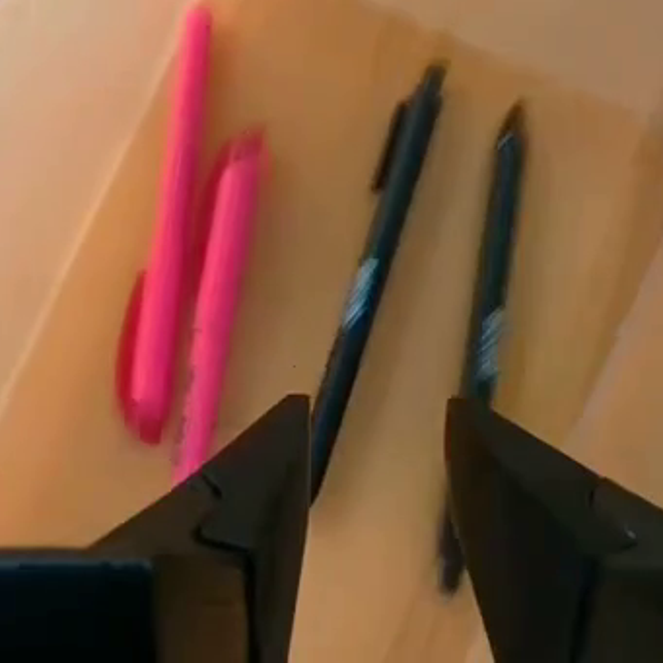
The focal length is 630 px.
Question: Looking at the wrist camera feed, what's the up/down separation between the black pen near [415, 117] and the gripper's pointing line? Measure in centimetres. Reply in plain English.
Answer: Move 4.8 cm up.

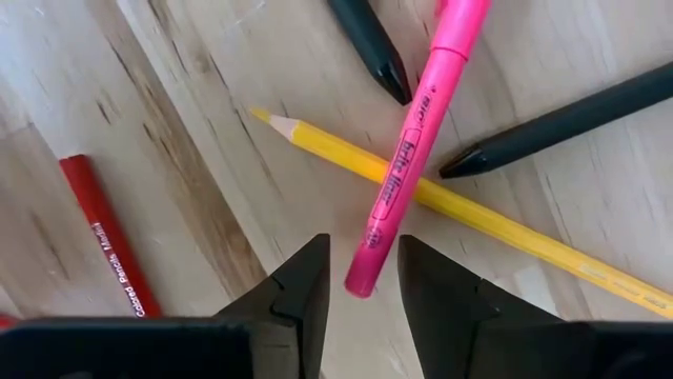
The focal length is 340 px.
Question: Looking at the wrist camera feed, what's the up/down separation between the red pencil near [76, 164] and the gripper's pointing line? Measure in centimetres. Reply in plain English.
Answer: Move 2.7 cm up.

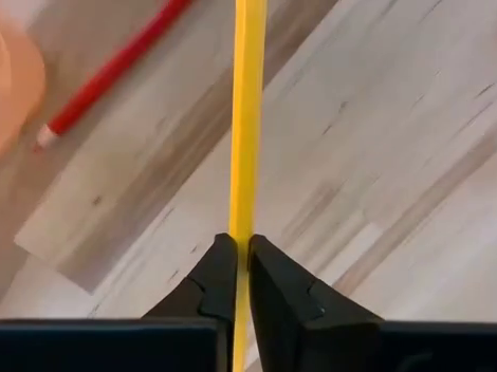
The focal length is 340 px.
Question: Looking at the wrist camera feed, what's the up/down separation between the long thin yellow pencil near [250, 19] and the gripper's pointing line? Measure in centimetres. Reply in plain English.
Answer: Move 6.7 cm up.

